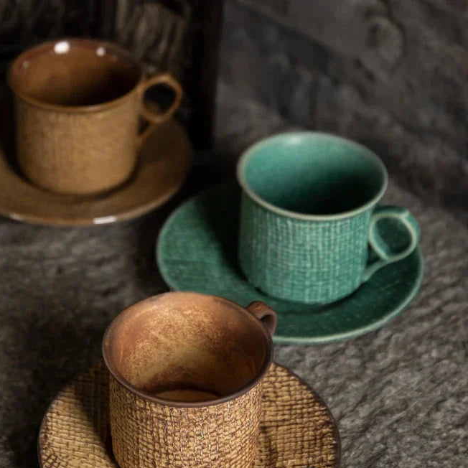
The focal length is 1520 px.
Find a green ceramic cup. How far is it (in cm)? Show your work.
Location: (317, 217)
Opposite edges: (241, 156), (379, 268)
Apparent size = √((379 − 241)² + (268 − 156)²) = 178 px
Real size ≈ 10.0 cm
Depth = focal length × real size / apparent size = 1520 × 10.0 / 178 = 85.4 cm
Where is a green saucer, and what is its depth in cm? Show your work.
Location: (222, 273)
Opposite edges: (159, 235), (394, 316)
Apparent size = √((394 − 159)² + (316 − 235)²) = 249 px
Real size ≈ 14.2 cm
Depth = focal length × real size / apparent size = 1520 × 14.2 / 249 = 86.7 cm
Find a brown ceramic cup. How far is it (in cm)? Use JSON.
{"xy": [187, 389], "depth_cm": 77.2}
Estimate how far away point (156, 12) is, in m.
0.99
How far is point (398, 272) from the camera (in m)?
0.86
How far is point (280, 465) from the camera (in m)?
0.74
